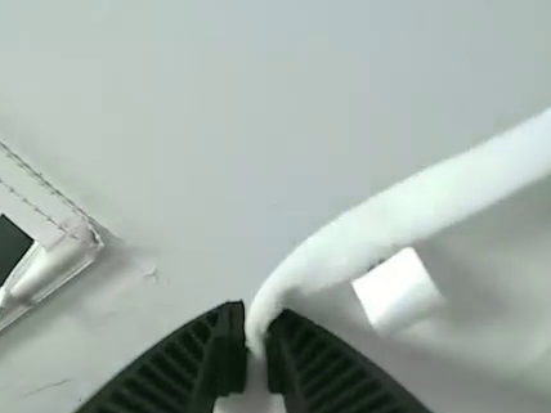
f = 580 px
From where this photo was taken, how far away is the surface at (80, 32)?
[A] 4260 mm [B] 516 mm [C] 2108 mm [D] 1043 mm
B
What is the true 3D distance from the surface at (449, 124) to the surface at (80, 32)?
[A] 1942 mm [B] 1080 mm [C] 334 mm [D] 600 mm
C
How far is the surface at (233, 162) from the surface at (34, 203)?
[A] 134 mm [B] 208 mm [C] 56 mm [D] 86 mm
B
What distance is the surface at (34, 203) from the camera at?
[A] 1640 mm [B] 983 mm [C] 353 mm [D] 589 mm
D
Tell me how far into the scene the surface at (274, 220) sits, measured from the camera.
[A] 2702 mm [B] 586 mm [C] 273 mm [D] 1259 mm
B
Compute the depth of the surface at (62, 21) in camera coordinates.
[A] 514 mm [B] 283 mm [C] 156 mm
A
